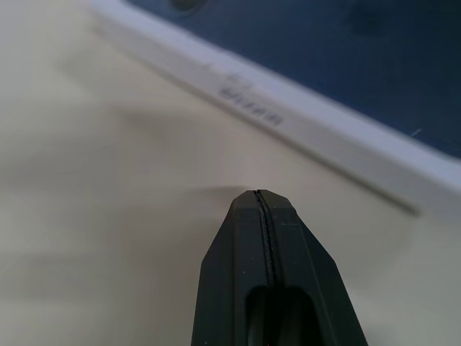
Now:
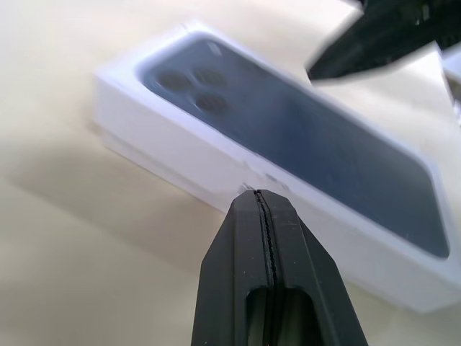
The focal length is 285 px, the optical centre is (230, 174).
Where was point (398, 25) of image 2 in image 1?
out of view
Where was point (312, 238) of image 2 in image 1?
on the gripper
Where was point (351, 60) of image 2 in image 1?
out of view
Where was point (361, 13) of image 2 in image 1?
out of view
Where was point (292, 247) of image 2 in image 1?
on the gripper
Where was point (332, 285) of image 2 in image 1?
on the gripper
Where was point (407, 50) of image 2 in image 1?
out of view
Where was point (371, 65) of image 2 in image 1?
out of view
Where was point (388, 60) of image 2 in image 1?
out of view
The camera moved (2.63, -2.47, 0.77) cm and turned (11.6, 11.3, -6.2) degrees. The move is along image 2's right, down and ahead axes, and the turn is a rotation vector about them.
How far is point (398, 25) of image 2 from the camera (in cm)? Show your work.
Same point in image 1: out of view, so can't triangulate
Depth ≈ 12.6 cm
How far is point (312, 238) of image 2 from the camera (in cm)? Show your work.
Same point in image 1: it moves with the camera, so can't triangulate
Depth ≈ 7.1 cm
